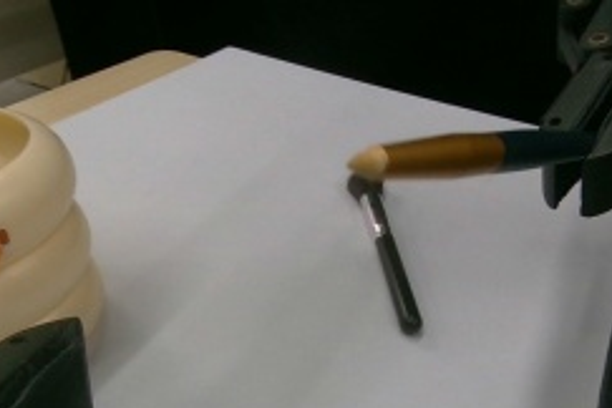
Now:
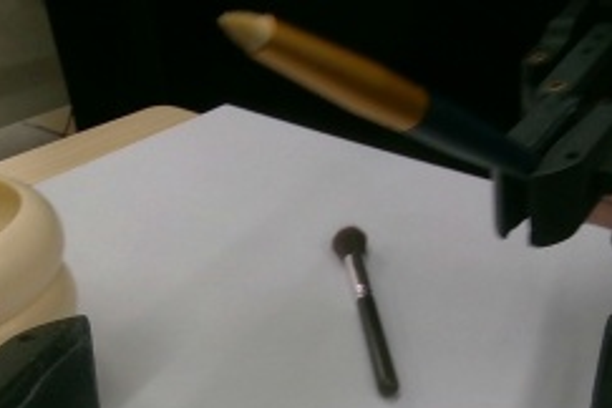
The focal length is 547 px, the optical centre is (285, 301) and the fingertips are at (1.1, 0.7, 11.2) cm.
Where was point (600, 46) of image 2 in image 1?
out of view
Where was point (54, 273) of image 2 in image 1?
[66, 210]
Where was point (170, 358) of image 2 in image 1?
[184, 302]
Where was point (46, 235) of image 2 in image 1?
[58, 169]
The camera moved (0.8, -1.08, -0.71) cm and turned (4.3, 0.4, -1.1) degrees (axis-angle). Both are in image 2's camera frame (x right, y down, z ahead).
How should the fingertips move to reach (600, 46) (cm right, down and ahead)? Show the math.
Same point in image 1: out of view, so can't triangulate
Depth by eye ≈ 17.2 cm
Right of the camera = (x − centre x) × depth / focal length = (600 − 285) × 17.2 / 547 = 9.9 cm
Down from the camera = (y − centre y) × depth / focal length = (46 − 301) × 17.2 / 547 = -8.0 cm
Offset = (right, down, depth) − fingertips = (9.9, -8.0, 17.2) − (1.1, 0.7, 11.2) = (8.8, -8.7, 6.0) cm
Between the fingers? no
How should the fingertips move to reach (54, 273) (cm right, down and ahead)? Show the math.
Same point in image 1: (66, 210)
Lens distortion: small
Without the rotation = (66, 210) rotated by (-4.3, -0.4, 1.1) degrees = (65, 247)
Disparity in y = 247 − 273 = -26 px
Pixels from centre = 247 − 301 = -54 px
Depth = (focal length × move down − pixels from centre × move ahead) / disparity = (547 × (-1.08) − (-54) × (-0.71)) / (-26) = (-590.76 − 38.34) / (-26) = -629.1 / (-26) = 24.2 cm
Right of the camera = (x − centre x) × depth / focal length = (54 − 285) × 24.2 / 547 = -10.2 cm
Down from the camera = (y − centre y) × depth / focal length = (273 − 301) × 24.2 / 547 = -1.2 cm
Offset = (right, down, depth) − fingertips = (-10.2, -1.2, 24.2) − (1.1, 0.7, 11.2) = (-11.3, -1.9, 13.0) cm
Between the fingers? no
